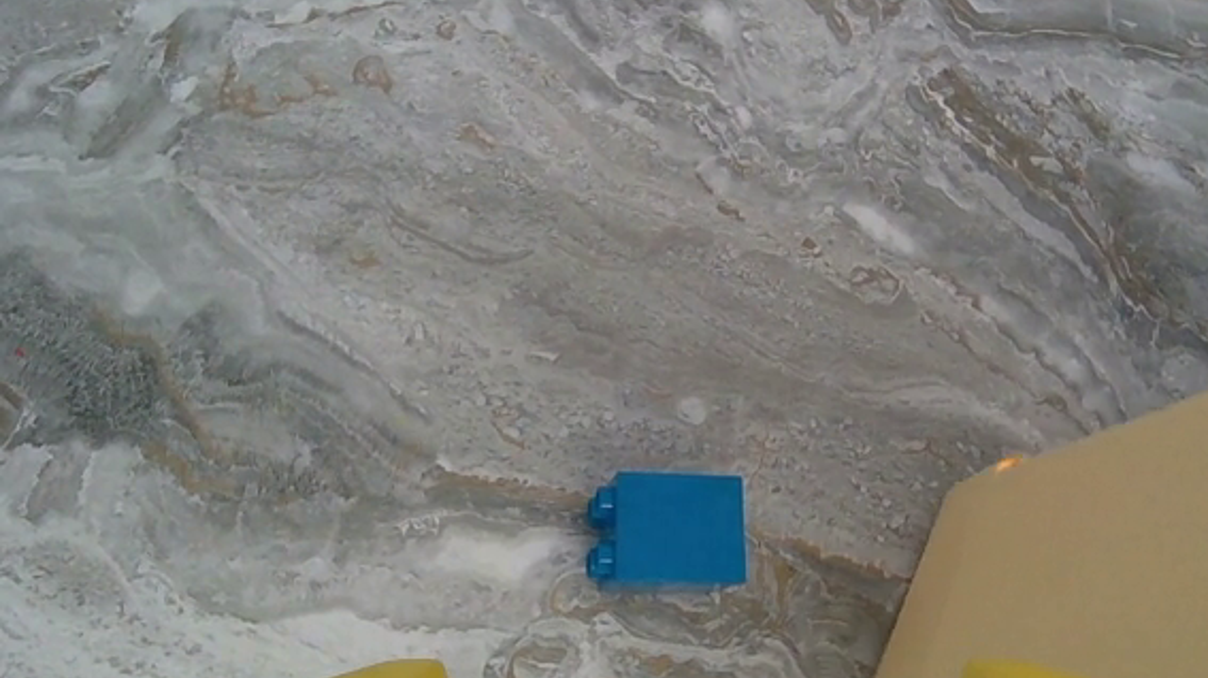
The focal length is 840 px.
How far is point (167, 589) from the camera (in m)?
0.232
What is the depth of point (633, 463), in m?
0.279
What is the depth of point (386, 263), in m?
0.280
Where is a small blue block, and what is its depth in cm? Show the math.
Location: (670, 527)
Edges: (666, 472), (666, 587)
Span in the image = 587 - 472 = 115 px
Physical span ≈ 3.3 cm
Distance from the camera = focal length · physical span / span in the image = 840 · 3.3 / 115 = 24.1 cm
